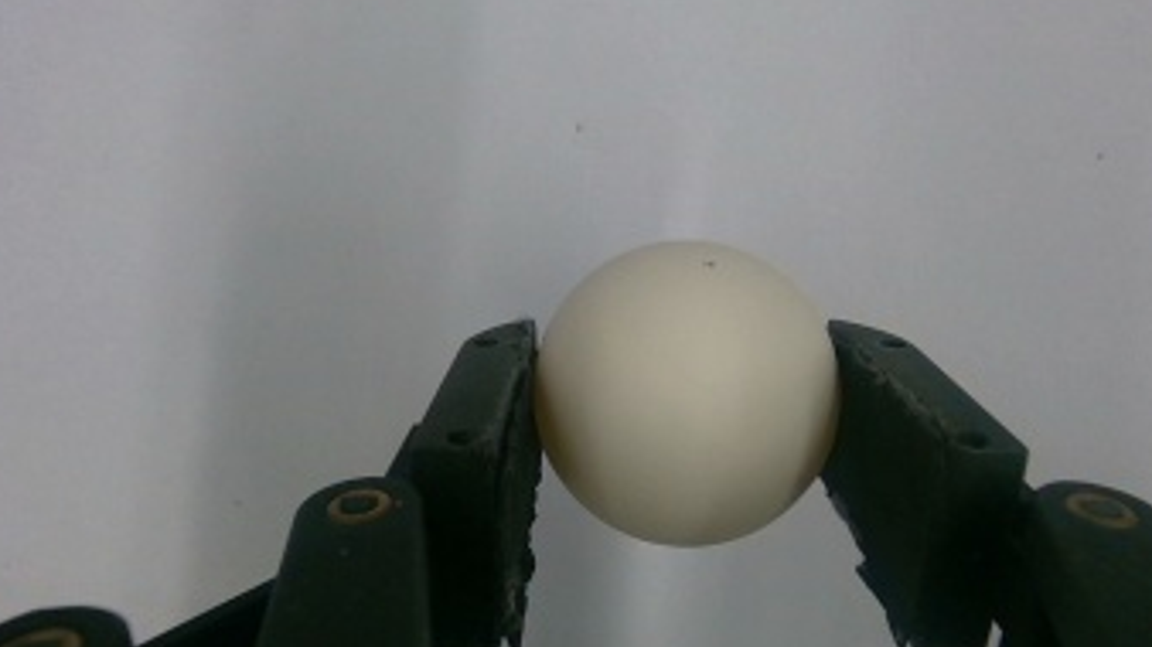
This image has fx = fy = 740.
Operator: Teleop here, how wide is the white ball at [683, 359] so I can set the jaws?
Robot: 3.5 centimeters.
Operator: Find the distance between the white ball at [683, 359] and the camera.
Robot: 7.8 centimeters.
